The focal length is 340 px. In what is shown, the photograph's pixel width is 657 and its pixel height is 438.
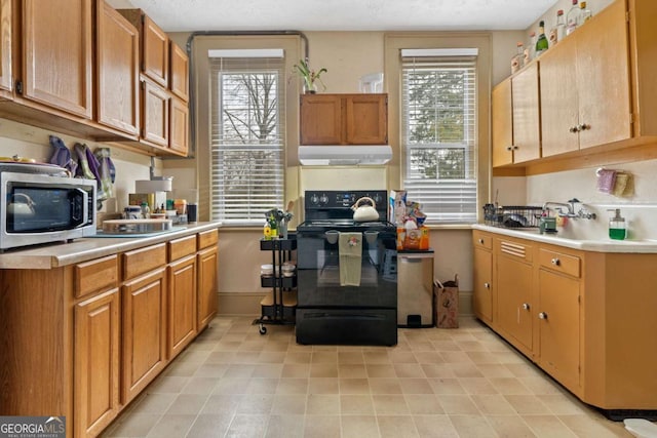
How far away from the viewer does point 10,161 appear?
1.35 meters

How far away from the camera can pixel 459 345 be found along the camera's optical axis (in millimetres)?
2619

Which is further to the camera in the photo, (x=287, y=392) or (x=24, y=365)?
(x=287, y=392)

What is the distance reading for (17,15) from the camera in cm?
140

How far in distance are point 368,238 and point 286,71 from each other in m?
1.84

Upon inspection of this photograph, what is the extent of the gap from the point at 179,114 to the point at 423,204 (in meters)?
2.34

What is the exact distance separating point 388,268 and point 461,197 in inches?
49.1

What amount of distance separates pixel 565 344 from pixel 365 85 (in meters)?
2.44

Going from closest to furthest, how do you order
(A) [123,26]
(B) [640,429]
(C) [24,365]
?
(C) [24,365] → (B) [640,429] → (A) [123,26]

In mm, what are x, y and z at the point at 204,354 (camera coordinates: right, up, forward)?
(-887, -971, 2465)

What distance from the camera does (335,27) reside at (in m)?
3.22

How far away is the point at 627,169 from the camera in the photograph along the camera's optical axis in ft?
6.97

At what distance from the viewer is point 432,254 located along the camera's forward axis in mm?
2982

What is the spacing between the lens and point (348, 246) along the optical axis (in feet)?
8.42

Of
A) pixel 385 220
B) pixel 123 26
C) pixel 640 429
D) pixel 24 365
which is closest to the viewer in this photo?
pixel 24 365

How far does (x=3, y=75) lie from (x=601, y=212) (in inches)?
129

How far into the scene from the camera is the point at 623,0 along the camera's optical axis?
1768 millimetres

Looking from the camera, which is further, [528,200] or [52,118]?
[528,200]

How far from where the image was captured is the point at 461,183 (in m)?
3.33

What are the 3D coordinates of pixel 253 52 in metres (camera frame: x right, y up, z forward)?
(-0.72, 1.59, 3.28)

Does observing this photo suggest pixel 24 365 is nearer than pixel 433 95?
Yes

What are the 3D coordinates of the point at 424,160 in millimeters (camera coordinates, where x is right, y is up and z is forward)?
(931, 568, 3336)

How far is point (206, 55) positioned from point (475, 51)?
2.57m
